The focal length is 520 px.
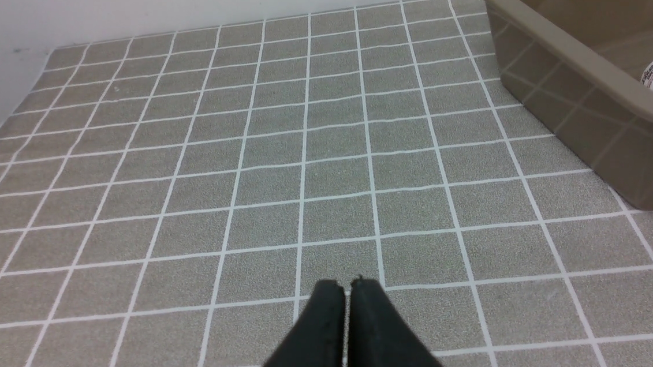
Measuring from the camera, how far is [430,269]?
287 millimetres

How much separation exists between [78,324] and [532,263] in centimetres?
24.9

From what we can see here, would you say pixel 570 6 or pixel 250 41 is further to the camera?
pixel 250 41

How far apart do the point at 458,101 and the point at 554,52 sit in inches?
4.97

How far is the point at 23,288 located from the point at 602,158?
0.35 m

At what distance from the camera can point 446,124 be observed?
1.255 feet

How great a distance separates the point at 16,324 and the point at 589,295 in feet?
1.01

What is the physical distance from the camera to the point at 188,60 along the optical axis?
0.51m

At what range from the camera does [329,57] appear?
480 mm

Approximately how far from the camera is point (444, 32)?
1.597ft

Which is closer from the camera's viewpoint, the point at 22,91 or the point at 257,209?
the point at 257,209

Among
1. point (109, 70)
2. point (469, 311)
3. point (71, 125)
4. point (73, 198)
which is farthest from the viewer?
point (109, 70)

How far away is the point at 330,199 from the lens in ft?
1.11

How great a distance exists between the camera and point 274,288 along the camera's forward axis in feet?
0.95

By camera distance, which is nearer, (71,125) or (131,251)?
(131,251)

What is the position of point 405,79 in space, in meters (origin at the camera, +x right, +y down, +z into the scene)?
(0.066, -0.087, 0.436)

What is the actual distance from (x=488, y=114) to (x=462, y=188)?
0.08 meters

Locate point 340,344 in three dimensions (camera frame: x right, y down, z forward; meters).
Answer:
(0.002, 0.028, 0.090)

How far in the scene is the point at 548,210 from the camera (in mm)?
307

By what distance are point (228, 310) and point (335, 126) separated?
0.17 meters

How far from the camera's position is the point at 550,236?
11.52 inches

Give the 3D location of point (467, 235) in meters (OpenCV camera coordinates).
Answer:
(0.082, 0.030, 0.301)

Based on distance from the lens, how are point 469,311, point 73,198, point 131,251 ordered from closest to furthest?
point 469,311
point 131,251
point 73,198
